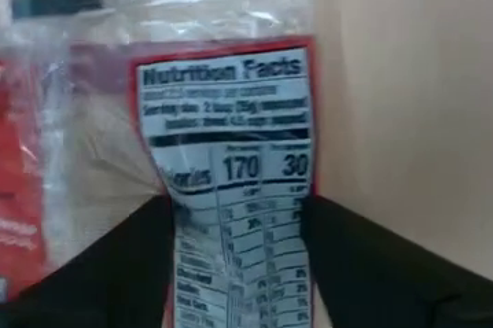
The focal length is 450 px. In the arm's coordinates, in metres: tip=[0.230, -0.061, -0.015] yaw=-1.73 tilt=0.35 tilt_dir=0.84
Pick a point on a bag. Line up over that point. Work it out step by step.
Bag: pixel (223, 162)
Where the gripper would land: (240, 216)
Offset right in the picture ~ -0.001 m
Offset up in the picture ~ 0.017 m
Picture right, in the arm's axes = (cos(yaw), sin(yaw)) = (cos(-1.73), sin(-1.73)) = (-0.159, -0.987)
Picture up, in the arm's axes = (-sin(yaw), cos(yaw)) = (0.987, -0.159)
Move = offset right * picture right + offset up * picture up = -0.001 * (-0.159, -0.987) + 0.017 * (0.987, -0.159) = (0.017, -0.002) m
Target = tip + move = (0.230, -0.061) + (0.017, -0.002) = (0.247, -0.063) m
Distance to move = sqrt(0.017**2 + (-0.002)**2) = 0.017 m
Lined up before the move (within 0.02 m)? 0.017 < 0.02, so yes
